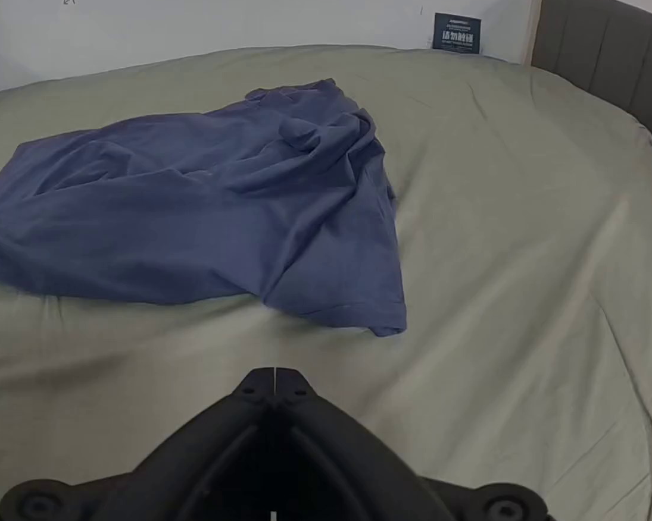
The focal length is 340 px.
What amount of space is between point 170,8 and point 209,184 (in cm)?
88.1

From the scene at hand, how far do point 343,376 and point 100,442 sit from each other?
0.552ft

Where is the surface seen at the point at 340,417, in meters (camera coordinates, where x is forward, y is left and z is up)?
(0.082, -0.005, -0.041)

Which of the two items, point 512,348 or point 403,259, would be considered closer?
point 512,348

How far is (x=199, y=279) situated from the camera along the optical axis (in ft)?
0.838

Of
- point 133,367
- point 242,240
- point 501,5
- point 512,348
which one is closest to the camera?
point 133,367

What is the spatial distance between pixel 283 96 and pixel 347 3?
649mm

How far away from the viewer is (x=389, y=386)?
0.217 m

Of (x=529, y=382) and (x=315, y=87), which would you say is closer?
(x=529, y=382)

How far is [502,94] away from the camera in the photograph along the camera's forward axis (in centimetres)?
59.7

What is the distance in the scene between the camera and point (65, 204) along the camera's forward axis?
0.286 m

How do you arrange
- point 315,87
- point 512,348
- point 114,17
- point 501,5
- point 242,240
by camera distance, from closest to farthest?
point 512,348 → point 242,240 → point 315,87 → point 114,17 → point 501,5

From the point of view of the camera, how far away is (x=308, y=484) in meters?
0.076

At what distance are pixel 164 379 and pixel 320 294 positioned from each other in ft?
0.413

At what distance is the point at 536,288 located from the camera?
27.5 centimetres

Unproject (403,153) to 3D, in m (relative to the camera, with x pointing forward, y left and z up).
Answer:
(0.410, -0.101, 0.134)

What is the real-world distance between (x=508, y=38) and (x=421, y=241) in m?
1.104

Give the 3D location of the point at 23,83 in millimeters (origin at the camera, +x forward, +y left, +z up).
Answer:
(796, 1128, 650)

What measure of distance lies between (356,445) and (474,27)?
1.252 meters

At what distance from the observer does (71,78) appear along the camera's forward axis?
2.413 feet

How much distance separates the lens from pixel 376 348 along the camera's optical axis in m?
0.236

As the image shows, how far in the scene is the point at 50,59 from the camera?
2.503 feet

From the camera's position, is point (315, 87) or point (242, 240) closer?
point (242, 240)
